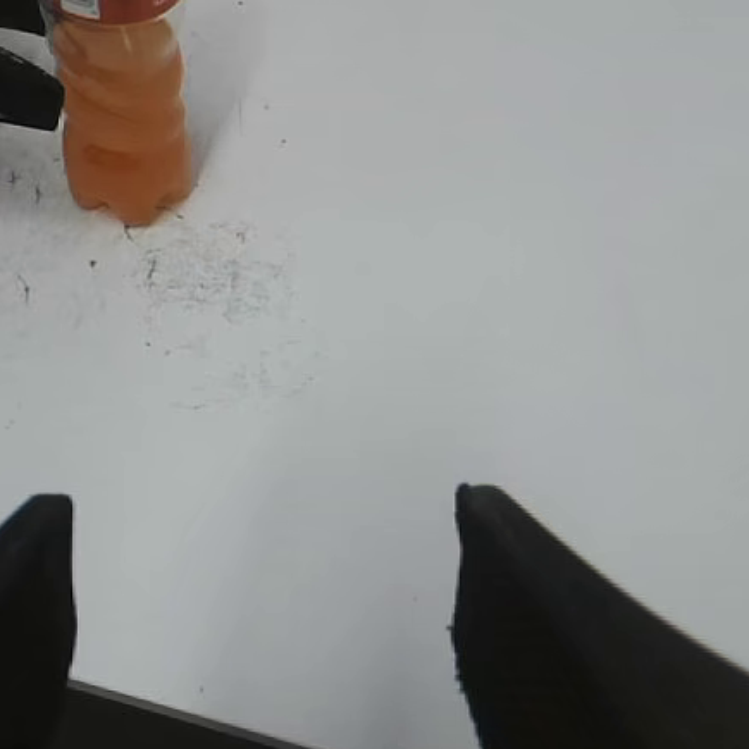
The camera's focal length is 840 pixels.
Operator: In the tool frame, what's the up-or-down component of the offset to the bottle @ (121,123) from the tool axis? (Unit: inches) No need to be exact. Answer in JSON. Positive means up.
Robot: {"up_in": 1}
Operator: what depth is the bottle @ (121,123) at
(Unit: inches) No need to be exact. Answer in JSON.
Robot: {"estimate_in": 14}
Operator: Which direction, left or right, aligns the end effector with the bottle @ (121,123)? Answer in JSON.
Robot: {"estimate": "left"}
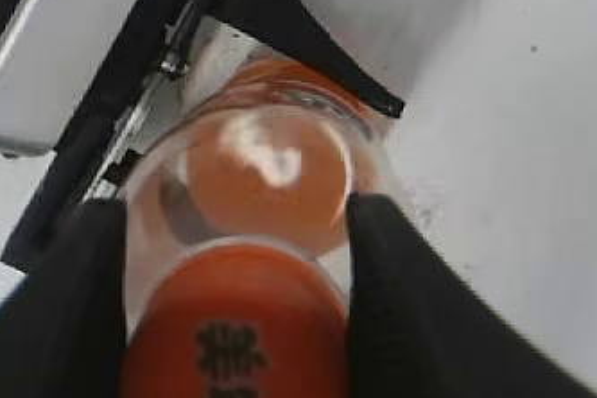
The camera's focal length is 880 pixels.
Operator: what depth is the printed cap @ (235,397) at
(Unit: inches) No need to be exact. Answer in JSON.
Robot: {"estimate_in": 4}
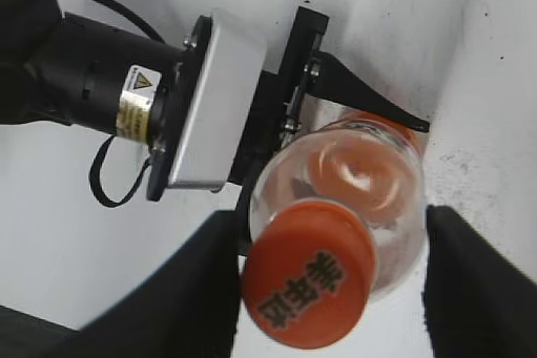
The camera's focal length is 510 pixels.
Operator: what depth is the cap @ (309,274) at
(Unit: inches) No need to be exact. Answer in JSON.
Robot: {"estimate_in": 5}
